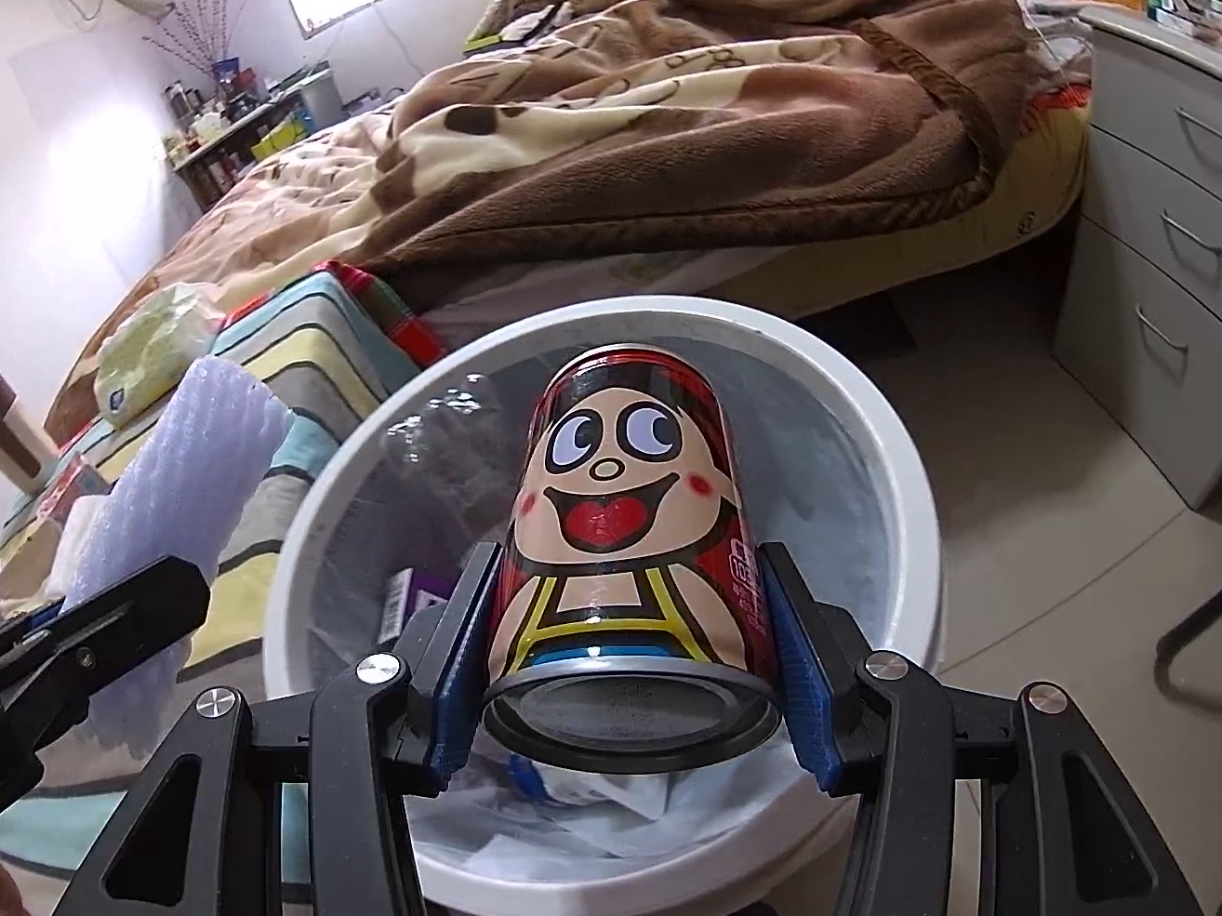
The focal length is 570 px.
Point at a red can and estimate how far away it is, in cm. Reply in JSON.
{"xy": [629, 653], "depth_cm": 7.4}
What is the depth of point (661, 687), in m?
0.08
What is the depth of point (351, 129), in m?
1.18
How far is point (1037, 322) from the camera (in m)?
0.81
